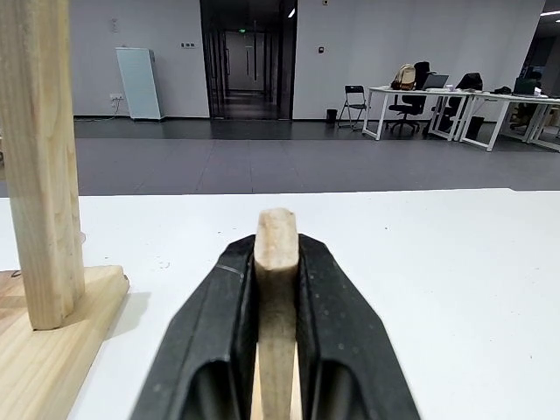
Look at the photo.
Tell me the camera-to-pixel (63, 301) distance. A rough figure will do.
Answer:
Around 17 cm.
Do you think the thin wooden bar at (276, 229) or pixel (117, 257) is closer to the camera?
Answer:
The thin wooden bar at (276, 229).
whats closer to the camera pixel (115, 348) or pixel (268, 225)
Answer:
Pixel (268, 225).
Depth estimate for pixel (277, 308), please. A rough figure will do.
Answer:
Around 8 cm.
